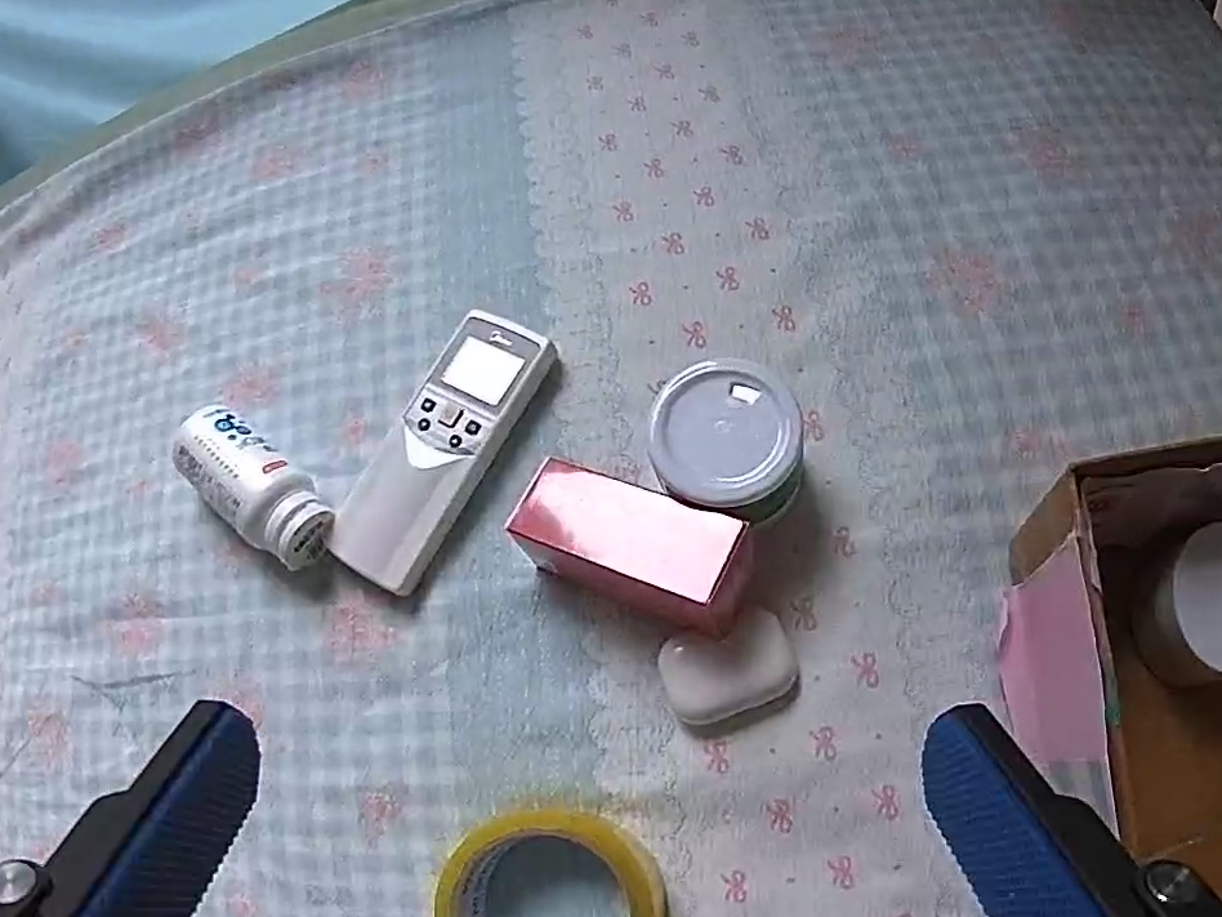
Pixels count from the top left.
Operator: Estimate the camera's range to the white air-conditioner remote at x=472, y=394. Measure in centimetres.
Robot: Along the camera's viewing axis, the white air-conditioner remote at x=472, y=394 is 40.7 centimetres out.
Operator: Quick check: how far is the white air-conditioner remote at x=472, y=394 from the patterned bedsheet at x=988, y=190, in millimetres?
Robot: The direct distance between the white air-conditioner remote at x=472, y=394 and the patterned bedsheet at x=988, y=190 works out to 318 millimetres.
